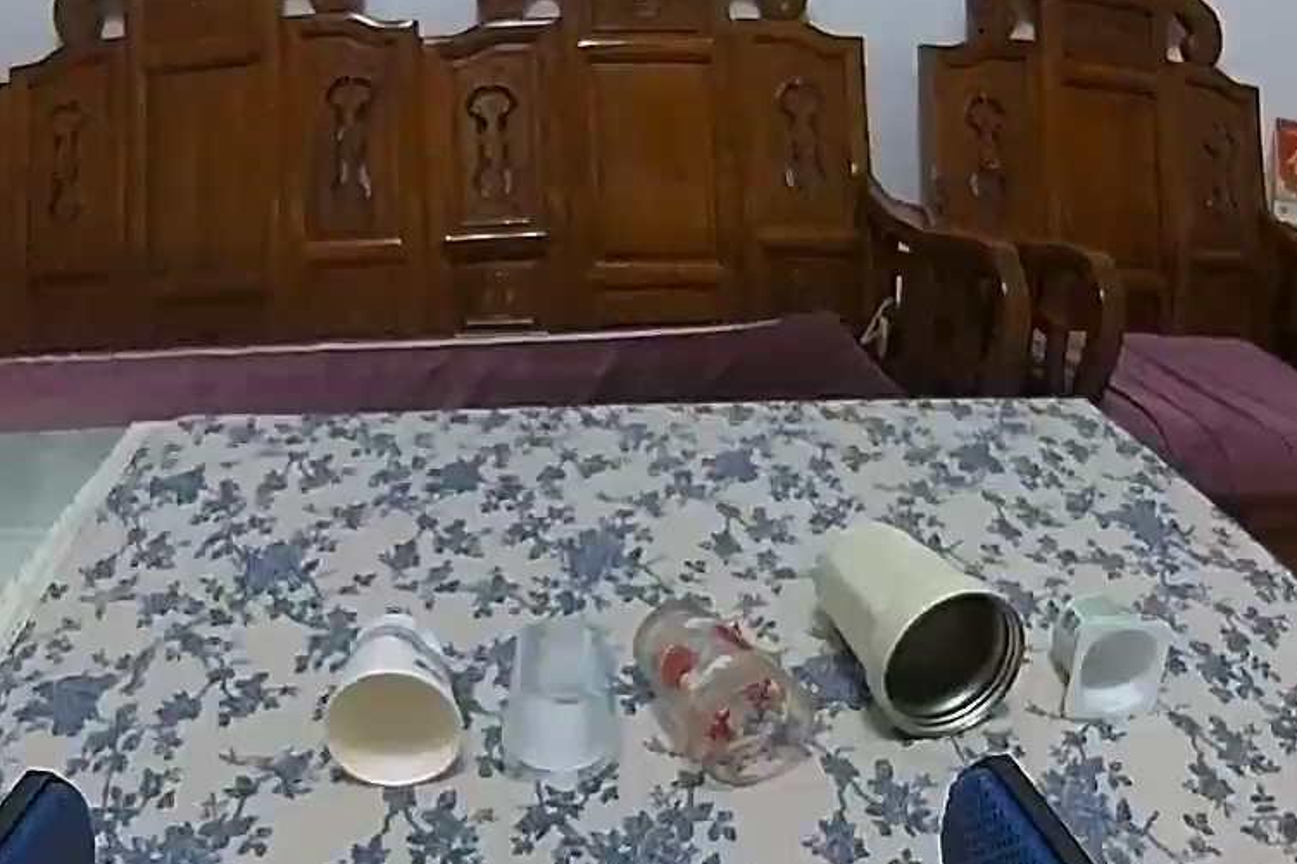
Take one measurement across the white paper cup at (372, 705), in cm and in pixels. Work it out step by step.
Physical size ≈ 6.9 cm
Edges: (323, 717), (454, 688)
Size in pixels = sqrt((454 - 323)^2 + (717 - 688)^2) = 134 px
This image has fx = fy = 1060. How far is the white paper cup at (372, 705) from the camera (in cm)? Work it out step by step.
Distance from the camera = focal length * physical size / size in pixels = 1060 * 6.9 / 134 = 54.6 cm
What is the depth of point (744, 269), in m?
1.615
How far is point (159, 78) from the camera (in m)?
1.567
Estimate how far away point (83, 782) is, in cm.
53.1
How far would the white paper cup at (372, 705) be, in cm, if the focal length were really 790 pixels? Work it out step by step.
Distance from the camera = focal length * physical size / size in pixels = 790 * 6.9 / 134 = 40.7 cm
